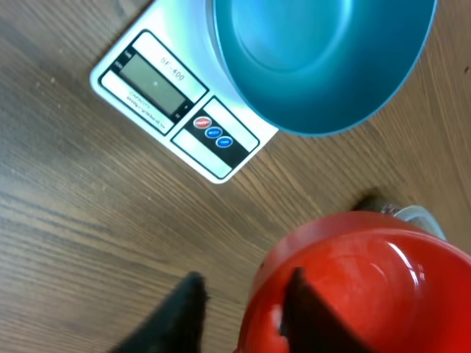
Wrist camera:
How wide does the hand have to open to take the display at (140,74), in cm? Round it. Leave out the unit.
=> 2
